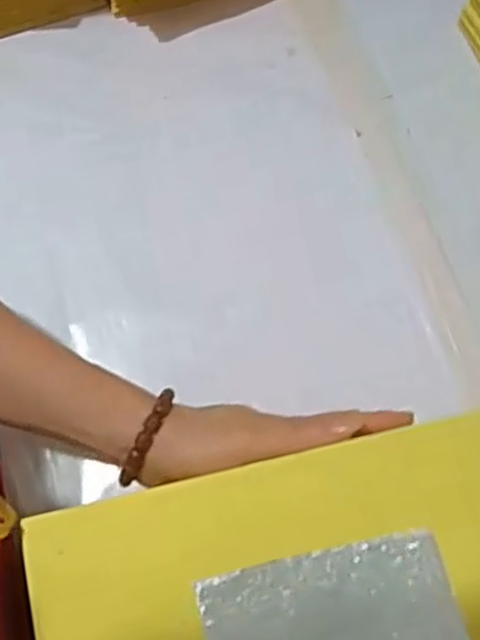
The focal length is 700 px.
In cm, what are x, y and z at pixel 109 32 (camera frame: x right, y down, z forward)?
(-11.0, -24.3, 55.5)

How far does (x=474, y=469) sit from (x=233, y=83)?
34.7 centimetres

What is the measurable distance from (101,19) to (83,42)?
27 mm

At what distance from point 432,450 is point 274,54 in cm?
35.0

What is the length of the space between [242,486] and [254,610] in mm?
48

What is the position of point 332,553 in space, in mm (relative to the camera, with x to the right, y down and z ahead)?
(37, 97, 333)

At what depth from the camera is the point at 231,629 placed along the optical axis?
0.320 metres

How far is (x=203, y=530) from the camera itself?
32.5 cm

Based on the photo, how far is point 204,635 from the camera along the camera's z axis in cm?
31.7

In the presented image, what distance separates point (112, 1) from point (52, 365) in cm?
33.0

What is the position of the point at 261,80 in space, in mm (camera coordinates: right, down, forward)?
(18, -196, 554)

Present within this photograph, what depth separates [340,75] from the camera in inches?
21.47

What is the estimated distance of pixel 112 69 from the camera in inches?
21.61

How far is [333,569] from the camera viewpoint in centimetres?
33.1

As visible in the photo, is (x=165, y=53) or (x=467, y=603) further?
(x=165, y=53)

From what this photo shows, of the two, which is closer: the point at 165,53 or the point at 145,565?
the point at 145,565

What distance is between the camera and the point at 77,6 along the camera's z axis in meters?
0.544

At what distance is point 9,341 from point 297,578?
0.175 meters

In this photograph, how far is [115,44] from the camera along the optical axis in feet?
1.815

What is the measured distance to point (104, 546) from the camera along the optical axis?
0.319 meters
